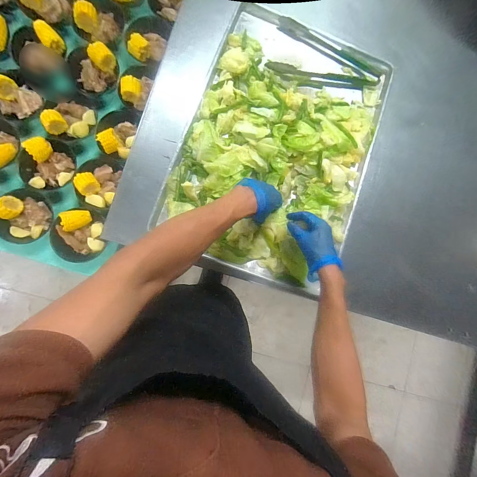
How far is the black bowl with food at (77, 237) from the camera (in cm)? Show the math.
Edges: (50, 242), (107, 242)
True span ≈ 14.5 cm
Span in the image = 107 - 50 = 57 px
Focal length ≈ 250 px
Depth = focal length * true span / span in the image = 250 * 14.5 / 57 = 63.6 cm
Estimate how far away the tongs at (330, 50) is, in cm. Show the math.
Edges: (276, 26), (376, 85)
True span ≈ 30.0 cm
Span in the image = sqrt((376 - 276)^2 + (85 - 26)^2) = 116 px
Depth = focal length * true span / span in the image = 250 * 30.0 / 116 = 64.7 cm
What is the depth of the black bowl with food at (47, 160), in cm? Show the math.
Edges: (18, 162), (75, 162)
True span ≈ 14.9 cm
Span in the image = 75 - 18 = 57 px
Depth = focal length * true span / span in the image = 250 * 14.9 / 57 = 65.4 cm
